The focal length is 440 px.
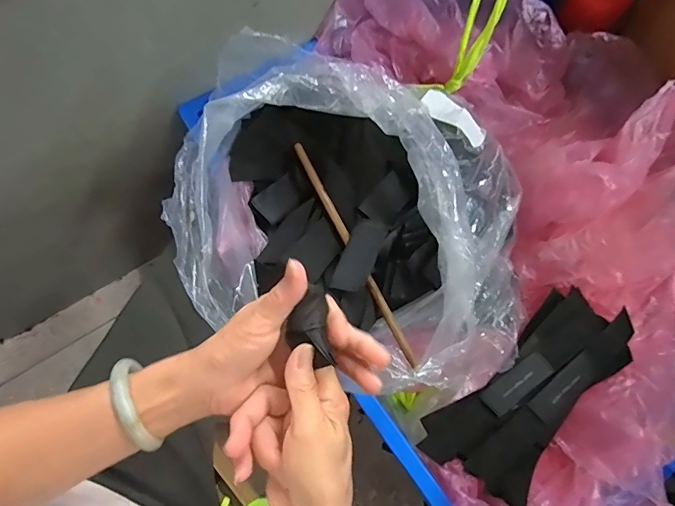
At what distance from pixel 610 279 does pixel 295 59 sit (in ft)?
1.738

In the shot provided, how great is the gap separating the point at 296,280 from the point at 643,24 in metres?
0.767

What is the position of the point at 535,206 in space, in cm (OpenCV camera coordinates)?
(30.2, -7.0, 66.6)

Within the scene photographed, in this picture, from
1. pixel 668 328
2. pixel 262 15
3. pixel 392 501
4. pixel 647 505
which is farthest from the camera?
pixel 392 501

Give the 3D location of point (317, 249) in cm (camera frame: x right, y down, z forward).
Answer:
(-2.6, -0.4, 57.2)

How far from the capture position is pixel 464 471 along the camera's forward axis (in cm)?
54.8

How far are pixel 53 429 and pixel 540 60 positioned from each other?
2.536ft

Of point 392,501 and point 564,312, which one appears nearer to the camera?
point 564,312

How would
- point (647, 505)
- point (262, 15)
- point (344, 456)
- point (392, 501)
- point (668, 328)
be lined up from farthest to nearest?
point (392, 501) > point (262, 15) > point (668, 328) > point (647, 505) > point (344, 456)

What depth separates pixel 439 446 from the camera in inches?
22.03

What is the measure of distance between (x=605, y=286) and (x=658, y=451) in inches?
8.87

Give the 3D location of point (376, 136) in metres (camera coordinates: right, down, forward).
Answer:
(0.054, -0.161, 0.612)

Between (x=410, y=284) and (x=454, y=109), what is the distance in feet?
0.809

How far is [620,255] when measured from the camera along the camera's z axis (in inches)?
24.39

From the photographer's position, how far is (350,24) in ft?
2.416

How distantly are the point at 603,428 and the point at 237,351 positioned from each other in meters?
0.503

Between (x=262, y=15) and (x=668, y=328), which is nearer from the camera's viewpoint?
(x=668, y=328)

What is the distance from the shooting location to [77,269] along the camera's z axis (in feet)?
3.079

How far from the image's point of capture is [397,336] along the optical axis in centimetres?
54.1

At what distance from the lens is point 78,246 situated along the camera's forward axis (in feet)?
2.861

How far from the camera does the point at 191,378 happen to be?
1.008 ft

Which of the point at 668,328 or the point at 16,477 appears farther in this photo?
the point at 668,328

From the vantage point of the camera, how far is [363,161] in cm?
61.8
